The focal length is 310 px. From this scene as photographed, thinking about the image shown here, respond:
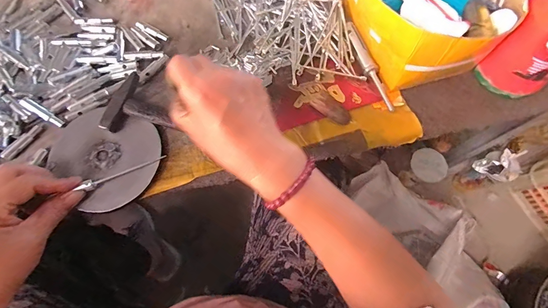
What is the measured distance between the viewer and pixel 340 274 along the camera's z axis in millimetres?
293

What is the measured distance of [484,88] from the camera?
0.385m

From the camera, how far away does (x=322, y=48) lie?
1.314 ft

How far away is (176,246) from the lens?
91.3 cm

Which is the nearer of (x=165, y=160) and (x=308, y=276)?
(x=165, y=160)

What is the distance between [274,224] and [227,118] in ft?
0.864

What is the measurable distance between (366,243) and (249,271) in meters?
0.276

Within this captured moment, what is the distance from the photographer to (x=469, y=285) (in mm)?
704

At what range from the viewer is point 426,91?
389 millimetres

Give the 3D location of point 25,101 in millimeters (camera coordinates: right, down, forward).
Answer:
(-295, -63, 362)

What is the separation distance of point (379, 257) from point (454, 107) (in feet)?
0.727

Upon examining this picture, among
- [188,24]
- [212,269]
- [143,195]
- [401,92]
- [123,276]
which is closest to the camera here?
[143,195]

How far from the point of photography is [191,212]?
924 mm

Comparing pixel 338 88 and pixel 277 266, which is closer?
pixel 338 88

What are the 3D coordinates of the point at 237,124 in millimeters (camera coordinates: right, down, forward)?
(-32, -25, 263)

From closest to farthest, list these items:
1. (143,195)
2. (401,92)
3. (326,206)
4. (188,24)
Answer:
(326,206), (143,195), (401,92), (188,24)

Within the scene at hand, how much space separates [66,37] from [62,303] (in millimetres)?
372

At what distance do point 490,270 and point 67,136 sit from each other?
1.054 meters

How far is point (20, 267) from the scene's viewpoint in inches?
11.30

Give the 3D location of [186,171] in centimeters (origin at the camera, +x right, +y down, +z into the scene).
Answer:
(-10.3, 2.1, 35.7)

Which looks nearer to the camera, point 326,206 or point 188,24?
point 326,206

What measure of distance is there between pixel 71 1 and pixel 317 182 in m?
0.445

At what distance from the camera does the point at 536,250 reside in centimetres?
88.8
